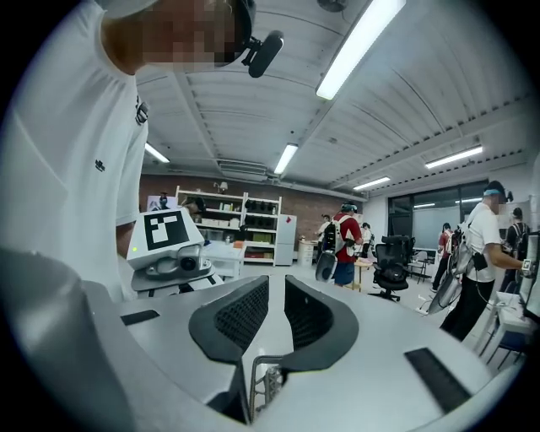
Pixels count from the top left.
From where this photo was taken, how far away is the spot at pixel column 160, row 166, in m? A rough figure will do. 3.44 m.
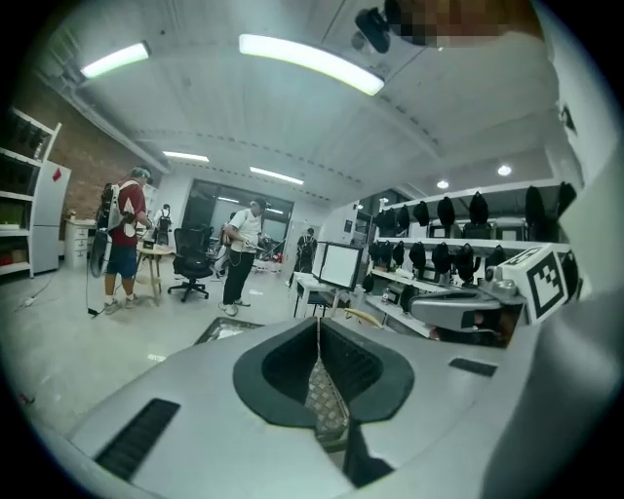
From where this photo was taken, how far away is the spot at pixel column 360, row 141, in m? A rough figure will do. 1.93 m.
